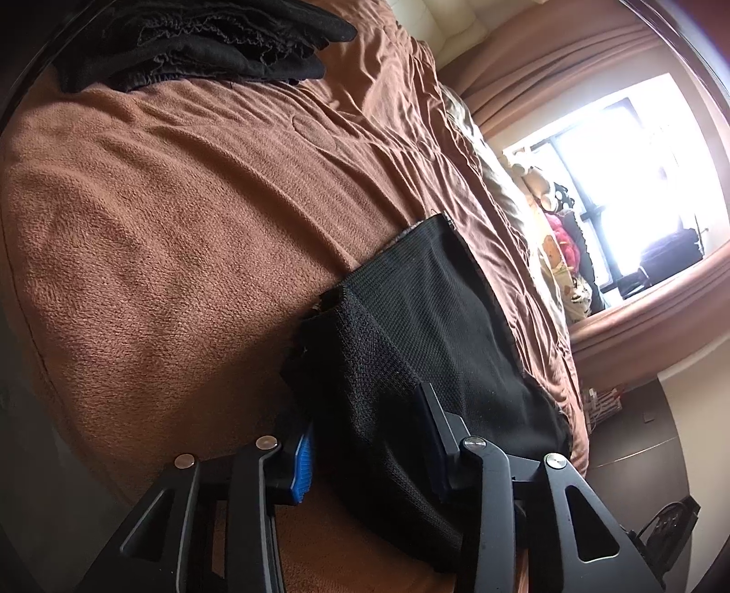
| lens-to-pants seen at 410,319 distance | 19 cm |
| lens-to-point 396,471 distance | 10 cm |
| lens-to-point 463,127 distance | 84 cm |
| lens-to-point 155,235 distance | 9 cm |
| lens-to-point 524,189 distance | 130 cm |
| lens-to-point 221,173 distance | 13 cm |
